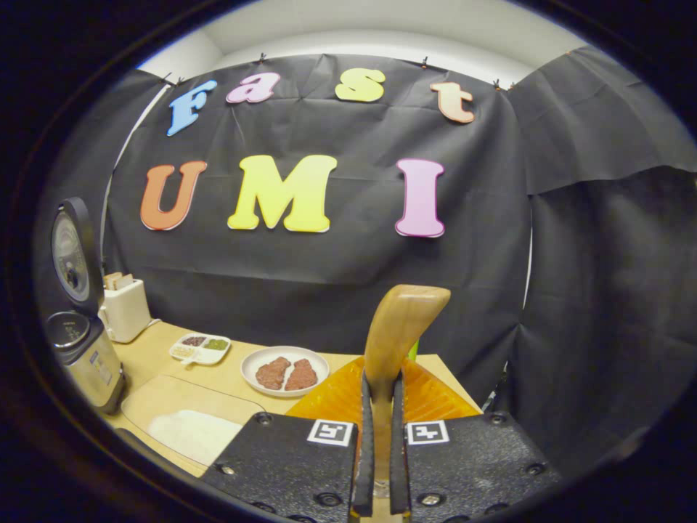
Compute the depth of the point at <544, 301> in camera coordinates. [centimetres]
Around 58.7 centimetres.

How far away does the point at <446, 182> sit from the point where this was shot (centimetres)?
69.6 centimetres.

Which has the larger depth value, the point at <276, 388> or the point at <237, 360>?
the point at <237, 360>

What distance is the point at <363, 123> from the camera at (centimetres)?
I'd say 70.3 centimetres.

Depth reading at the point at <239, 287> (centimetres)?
About 70.6 centimetres.

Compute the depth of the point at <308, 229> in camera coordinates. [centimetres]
Somewhere near 72.3 centimetres.

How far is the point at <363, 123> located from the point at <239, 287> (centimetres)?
Looks like 76.7 centimetres.

